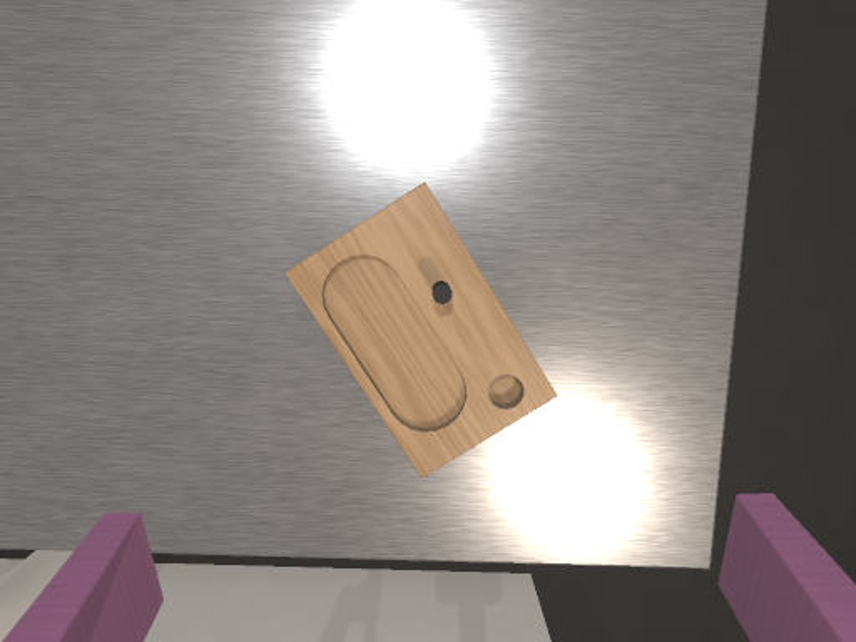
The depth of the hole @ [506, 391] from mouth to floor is 10 mm.
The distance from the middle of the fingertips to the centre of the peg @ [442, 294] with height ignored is 35 mm.
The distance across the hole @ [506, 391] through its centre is 17 mm.
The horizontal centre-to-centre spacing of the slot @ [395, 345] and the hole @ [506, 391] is 59 mm.
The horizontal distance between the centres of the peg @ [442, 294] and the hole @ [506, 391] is 59 mm.
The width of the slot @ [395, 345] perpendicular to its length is 40 mm.
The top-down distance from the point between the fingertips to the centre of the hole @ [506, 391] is 40 mm.
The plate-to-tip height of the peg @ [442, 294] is 21 mm.
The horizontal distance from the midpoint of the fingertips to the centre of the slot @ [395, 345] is 19 mm.
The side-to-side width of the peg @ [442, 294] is 9 mm.
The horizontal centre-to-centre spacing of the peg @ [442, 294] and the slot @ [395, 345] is 35 mm.
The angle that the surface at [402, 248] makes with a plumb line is 90 degrees.
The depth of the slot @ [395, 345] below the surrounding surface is 7 mm.
